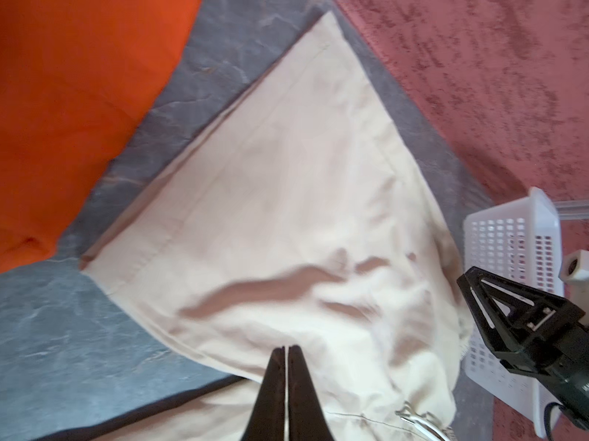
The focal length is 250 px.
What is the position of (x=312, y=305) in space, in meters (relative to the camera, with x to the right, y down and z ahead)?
(0.015, 0.070, 0.220)

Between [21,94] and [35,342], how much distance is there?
115mm

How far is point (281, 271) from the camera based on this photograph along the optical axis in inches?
8.60

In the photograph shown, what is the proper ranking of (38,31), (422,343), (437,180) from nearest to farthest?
(38,31), (422,343), (437,180)

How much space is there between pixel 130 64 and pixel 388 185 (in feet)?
0.96

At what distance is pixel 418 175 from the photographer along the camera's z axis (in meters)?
0.36

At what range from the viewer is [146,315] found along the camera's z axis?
0.15 meters

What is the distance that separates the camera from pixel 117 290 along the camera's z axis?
146 millimetres

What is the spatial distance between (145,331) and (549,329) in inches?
13.48

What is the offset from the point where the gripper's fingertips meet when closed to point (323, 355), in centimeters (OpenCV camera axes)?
(2.9, 6.5, 13.3)

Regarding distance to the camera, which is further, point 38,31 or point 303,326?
point 303,326

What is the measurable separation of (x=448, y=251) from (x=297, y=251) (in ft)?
0.96

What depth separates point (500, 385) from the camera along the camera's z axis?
40.3cm

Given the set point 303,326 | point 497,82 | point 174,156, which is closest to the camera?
point 174,156

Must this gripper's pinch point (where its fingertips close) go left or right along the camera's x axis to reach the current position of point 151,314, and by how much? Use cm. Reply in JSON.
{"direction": "left", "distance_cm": 8.8}

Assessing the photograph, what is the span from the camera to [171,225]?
0.17 meters

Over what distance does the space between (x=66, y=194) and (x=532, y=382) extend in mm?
556

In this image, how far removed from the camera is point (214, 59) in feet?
0.62

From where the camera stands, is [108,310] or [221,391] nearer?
[108,310]

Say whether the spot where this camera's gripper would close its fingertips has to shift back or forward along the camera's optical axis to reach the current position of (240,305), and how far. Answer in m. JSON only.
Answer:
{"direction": "forward", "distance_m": 0.093}

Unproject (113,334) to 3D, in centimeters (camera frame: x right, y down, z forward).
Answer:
(-10.8, 6.4, 14.4)

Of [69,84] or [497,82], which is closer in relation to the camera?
[69,84]

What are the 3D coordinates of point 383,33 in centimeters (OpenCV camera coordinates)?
(11.8, -23.4, 33.5)

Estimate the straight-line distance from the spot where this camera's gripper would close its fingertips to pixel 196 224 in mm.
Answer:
116

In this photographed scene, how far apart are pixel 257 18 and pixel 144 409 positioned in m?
0.29

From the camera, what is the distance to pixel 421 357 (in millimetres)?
303

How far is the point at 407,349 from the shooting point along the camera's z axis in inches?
11.66
